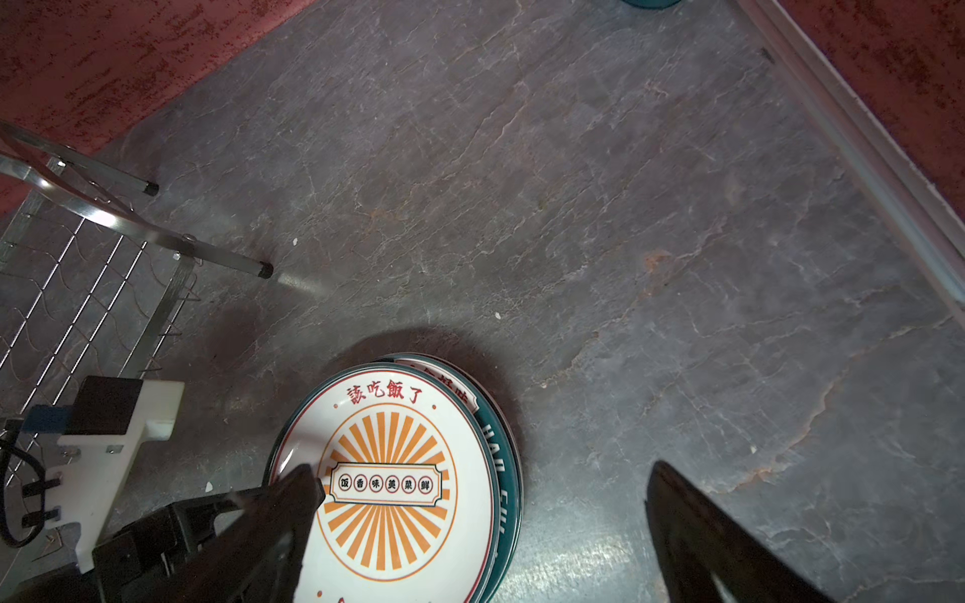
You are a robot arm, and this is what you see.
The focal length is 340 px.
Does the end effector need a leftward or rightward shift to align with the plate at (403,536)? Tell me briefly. The plate at (403,536) is positioned to the gripper's left.
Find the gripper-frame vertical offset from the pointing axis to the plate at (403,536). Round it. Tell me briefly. Move 16 centimeters down.
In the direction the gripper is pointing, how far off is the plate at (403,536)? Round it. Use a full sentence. Counting only the direction the gripper points, the plate at (403,536) is ahead of the jaw tips by 8 centimeters.
